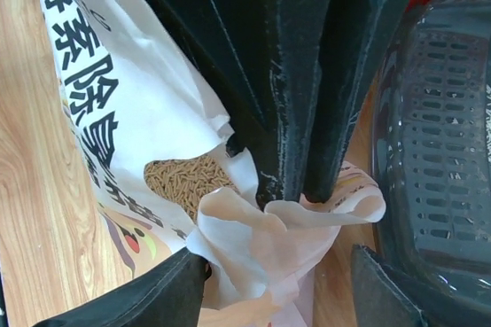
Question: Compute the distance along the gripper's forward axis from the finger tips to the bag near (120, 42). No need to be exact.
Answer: Around 3 cm.

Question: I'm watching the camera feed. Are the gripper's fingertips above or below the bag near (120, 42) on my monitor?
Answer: Below.

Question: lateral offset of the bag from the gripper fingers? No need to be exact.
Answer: Left: 4 cm.

